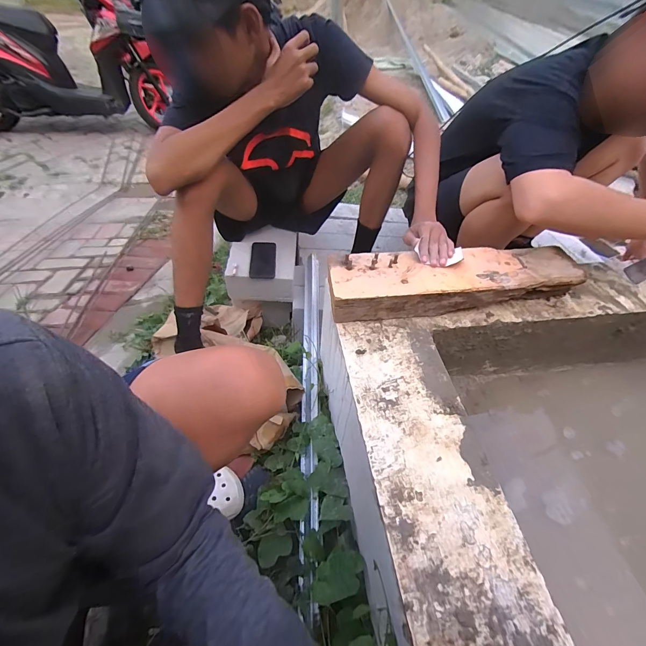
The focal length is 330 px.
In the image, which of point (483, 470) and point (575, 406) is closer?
point (483, 470)

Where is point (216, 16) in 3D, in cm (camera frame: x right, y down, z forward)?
(-19.3, -55.5, 59.0)

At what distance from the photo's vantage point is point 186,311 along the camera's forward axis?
781mm

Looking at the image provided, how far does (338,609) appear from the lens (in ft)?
1.65

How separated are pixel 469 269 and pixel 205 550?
1.918 feet

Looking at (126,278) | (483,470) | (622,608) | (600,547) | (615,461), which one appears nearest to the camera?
(483,470)

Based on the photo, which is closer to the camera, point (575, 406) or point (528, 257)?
point (528, 257)

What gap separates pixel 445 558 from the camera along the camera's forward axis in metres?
0.37

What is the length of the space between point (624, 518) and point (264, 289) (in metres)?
0.98

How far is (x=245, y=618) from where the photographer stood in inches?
11.08

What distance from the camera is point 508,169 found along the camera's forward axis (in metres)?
0.65

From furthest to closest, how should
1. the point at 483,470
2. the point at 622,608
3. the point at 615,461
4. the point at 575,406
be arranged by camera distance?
1. the point at 575,406
2. the point at 615,461
3. the point at 622,608
4. the point at 483,470

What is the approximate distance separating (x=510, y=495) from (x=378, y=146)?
33.43 inches

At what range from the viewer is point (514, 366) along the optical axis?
2.561ft

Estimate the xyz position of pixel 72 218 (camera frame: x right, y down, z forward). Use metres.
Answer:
(-1.644, -0.687, 2.137)

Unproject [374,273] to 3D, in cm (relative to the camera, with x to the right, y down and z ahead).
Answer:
(9.3, -8.9, 59.0)

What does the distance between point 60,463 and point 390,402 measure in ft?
1.30

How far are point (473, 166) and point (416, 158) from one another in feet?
0.56

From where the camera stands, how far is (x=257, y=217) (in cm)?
105.2

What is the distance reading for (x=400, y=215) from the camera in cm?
150.1

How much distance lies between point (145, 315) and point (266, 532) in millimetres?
822

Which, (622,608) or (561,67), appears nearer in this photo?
(622,608)

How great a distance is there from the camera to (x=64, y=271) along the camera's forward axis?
1540 millimetres
